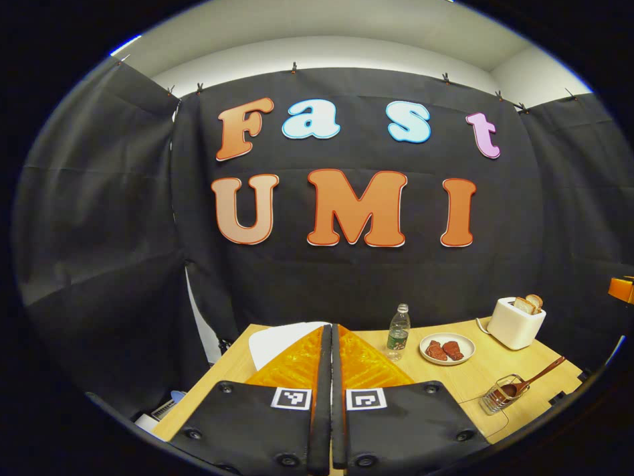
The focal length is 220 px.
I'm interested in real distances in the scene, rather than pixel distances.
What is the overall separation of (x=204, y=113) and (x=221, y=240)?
0.769 metres

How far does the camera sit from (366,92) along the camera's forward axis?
2.309 ft

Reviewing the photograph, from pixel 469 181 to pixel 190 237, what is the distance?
1304 mm

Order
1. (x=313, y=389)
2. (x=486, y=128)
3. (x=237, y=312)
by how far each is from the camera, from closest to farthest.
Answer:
(x=313, y=389) < (x=486, y=128) < (x=237, y=312)

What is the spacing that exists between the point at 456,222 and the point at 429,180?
218 mm

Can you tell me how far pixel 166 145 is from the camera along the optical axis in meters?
0.804

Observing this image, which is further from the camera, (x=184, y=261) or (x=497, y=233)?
(x=184, y=261)

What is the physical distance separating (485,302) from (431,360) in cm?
49.2

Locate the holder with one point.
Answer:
[500, 395]

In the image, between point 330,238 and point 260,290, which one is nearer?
point 330,238

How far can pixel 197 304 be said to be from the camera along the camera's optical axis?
97.1cm

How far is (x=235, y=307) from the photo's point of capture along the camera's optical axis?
1.036 metres

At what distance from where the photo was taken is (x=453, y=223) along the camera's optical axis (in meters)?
0.713

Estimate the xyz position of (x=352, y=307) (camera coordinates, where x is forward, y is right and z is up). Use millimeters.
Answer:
(809, 142, -318)

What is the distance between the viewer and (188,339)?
86.7 cm

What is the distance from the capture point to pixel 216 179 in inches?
34.02

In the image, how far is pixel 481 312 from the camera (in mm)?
718

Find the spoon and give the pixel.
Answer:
(536,377)

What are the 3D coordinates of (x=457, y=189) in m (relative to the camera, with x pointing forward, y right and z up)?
(0.695, 0.551, 0.223)
